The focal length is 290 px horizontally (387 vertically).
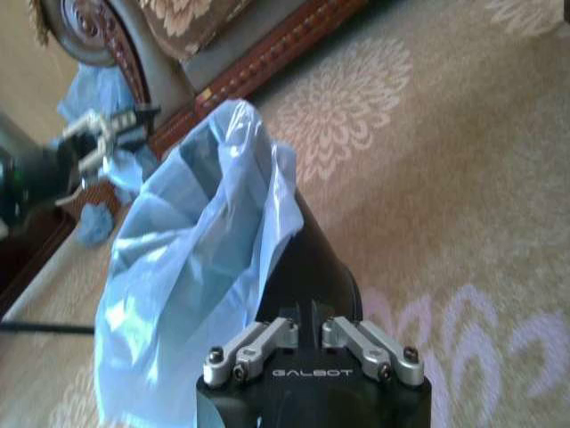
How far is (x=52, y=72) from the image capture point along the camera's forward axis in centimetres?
203.6

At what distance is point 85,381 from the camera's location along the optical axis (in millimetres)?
801

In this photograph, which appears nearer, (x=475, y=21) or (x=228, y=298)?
(x=228, y=298)

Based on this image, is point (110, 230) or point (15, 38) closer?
point (110, 230)

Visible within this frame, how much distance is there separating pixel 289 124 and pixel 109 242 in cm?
94.1

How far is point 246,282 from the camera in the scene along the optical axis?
255mm

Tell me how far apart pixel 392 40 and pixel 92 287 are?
4.001 ft

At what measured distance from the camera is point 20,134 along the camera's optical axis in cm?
194.9

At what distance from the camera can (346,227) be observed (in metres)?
0.540

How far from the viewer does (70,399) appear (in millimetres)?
802

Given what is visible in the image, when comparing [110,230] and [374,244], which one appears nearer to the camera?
[374,244]

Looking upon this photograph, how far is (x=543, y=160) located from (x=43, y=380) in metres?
1.366

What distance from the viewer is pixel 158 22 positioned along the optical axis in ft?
2.599

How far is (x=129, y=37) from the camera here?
889 millimetres

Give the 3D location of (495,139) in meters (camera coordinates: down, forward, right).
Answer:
(-0.094, 0.453, 0.327)

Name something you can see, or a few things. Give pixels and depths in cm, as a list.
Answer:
- black trash bin (316, 267): 38.0 cm

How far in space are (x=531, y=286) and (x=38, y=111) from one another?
8.794 feet

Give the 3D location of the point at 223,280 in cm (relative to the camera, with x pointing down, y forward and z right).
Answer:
(4.0, 25.5, -5.7)
